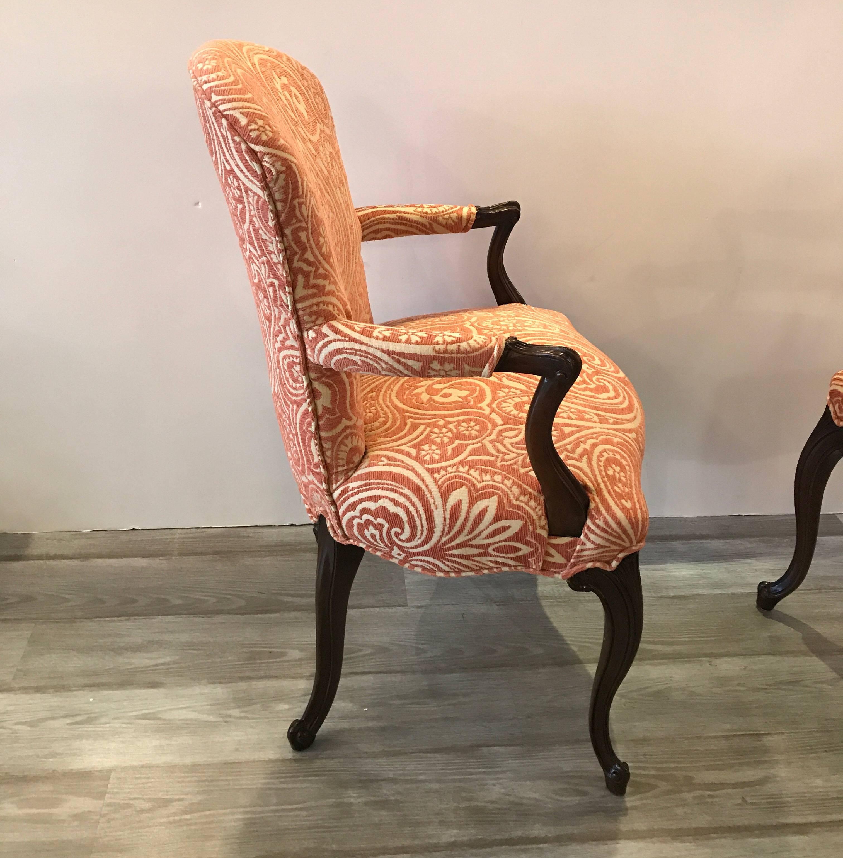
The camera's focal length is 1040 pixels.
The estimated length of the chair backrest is 0.67 meters.
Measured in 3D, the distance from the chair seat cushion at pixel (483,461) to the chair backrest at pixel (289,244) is 0.42 meters.
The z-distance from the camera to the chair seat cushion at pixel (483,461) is 1.50 meters.
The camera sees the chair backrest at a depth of 1.35 meters.
